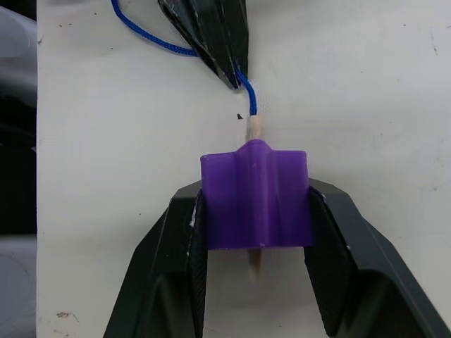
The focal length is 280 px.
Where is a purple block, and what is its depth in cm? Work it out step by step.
Position in the image: (256, 186)
Edge pixels: (253, 140), (259, 247)
Span in the image = √((259 - 253)² + (247 - 140)²) = 107 px
Physical span ≈ 2.9 cm
Depth = focal length · physical span / span in the image = 280 · 2.9 / 107 = 7.6 cm
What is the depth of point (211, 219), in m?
0.079
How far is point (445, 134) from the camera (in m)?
0.103
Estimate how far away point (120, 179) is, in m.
0.104
